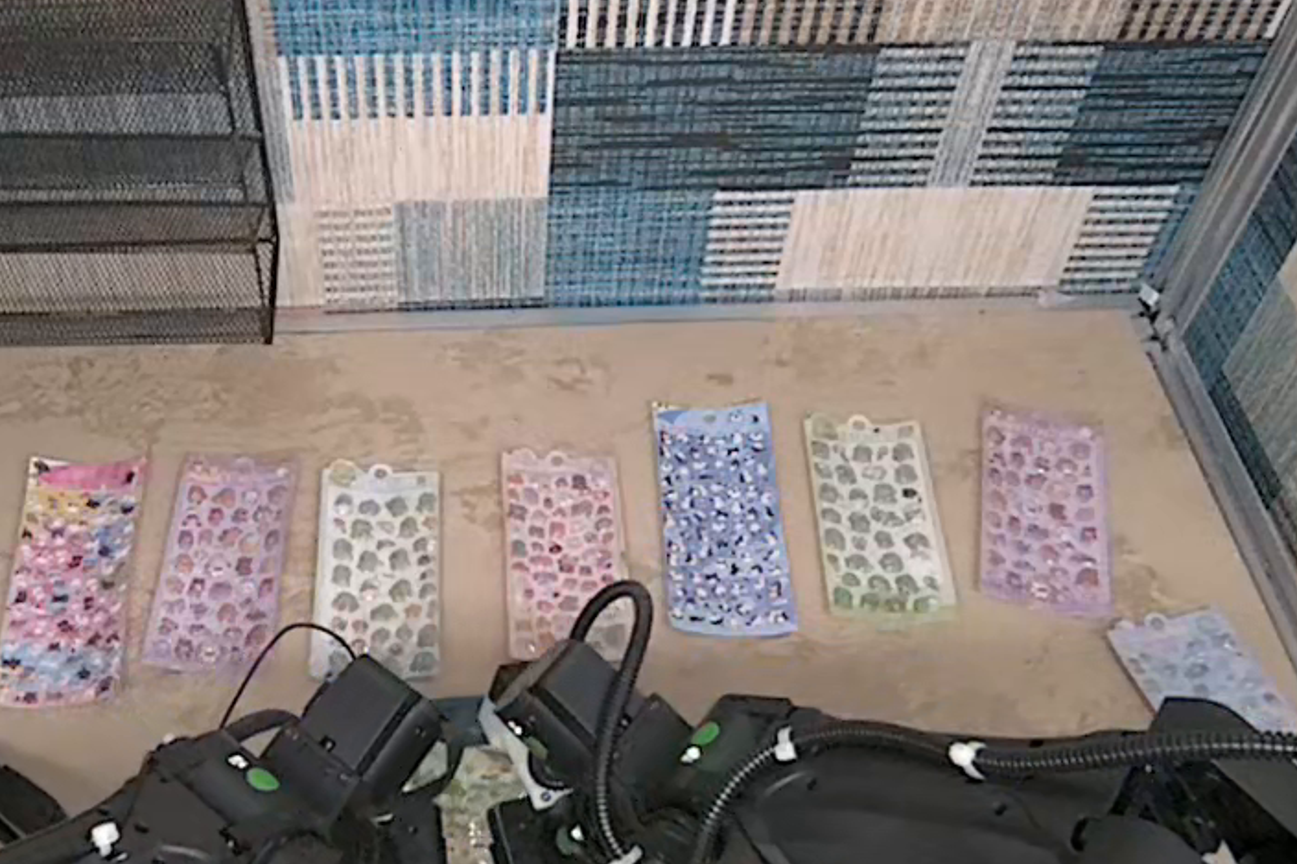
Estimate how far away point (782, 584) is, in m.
1.043
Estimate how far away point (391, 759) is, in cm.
69.8
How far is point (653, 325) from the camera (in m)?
1.260
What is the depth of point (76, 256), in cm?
121.2
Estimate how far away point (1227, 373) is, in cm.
120.0
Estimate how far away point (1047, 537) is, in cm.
107.6
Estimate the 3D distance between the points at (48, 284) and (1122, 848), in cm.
99.9
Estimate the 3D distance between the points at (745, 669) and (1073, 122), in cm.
52.7
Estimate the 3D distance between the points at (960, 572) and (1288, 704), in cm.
23.3
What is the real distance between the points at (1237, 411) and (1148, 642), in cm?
29.6
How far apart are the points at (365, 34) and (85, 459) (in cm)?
40.6
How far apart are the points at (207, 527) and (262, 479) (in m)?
0.059
